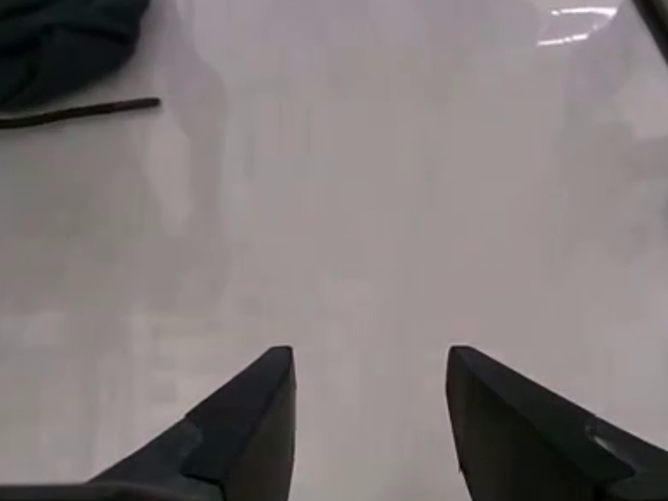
From the viewpoint of this photo, the point at (21, 54) is 0.29 m away.
In camera coordinates, the point at (205, 119) has a depth of 0.29 m.
Checking the point at (98, 62) against the point at (469, 229), the one with less depth is the point at (469, 229).
Looking through the camera, the point at (200, 69) is about 0.31 m away.
